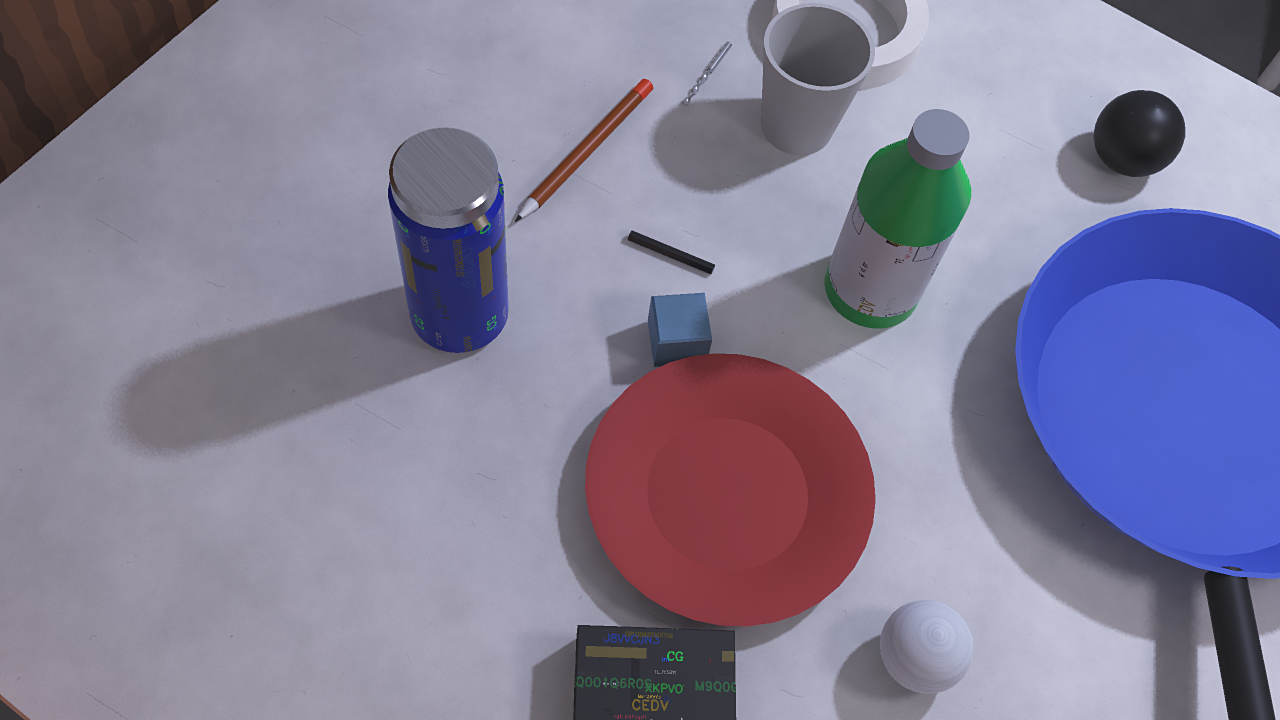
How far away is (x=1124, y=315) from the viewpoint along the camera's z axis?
32.54 inches

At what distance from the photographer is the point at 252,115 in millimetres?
855

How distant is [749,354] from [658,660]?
20.7 cm

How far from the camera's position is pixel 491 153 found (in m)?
0.671

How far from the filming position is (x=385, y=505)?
2.426ft

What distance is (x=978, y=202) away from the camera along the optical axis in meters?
0.864

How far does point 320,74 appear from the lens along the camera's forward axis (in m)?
0.874

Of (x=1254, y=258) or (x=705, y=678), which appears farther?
(x=1254, y=258)

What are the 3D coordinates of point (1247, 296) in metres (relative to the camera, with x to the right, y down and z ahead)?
(0.388, -0.041, 0.834)

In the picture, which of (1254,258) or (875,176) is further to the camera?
(1254,258)

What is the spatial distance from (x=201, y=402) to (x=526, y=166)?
9.96 inches

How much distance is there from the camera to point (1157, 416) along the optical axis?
2.609 feet

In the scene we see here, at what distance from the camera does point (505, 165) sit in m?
0.851

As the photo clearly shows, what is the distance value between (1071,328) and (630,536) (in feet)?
1.030

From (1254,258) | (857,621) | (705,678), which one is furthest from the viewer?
(1254,258)

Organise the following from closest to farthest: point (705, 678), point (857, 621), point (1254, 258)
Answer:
point (705, 678) < point (857, 621) < point (1254, 258)

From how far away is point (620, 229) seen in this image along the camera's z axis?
0.835m

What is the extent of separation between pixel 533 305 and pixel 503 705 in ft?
0.801

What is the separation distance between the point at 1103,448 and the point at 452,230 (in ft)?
1.341

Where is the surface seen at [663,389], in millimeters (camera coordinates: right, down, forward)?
(14, 17, 769)

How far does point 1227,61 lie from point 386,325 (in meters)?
1.611

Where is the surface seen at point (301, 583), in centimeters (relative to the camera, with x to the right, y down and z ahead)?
(-18.6, 12.2, 71.6)
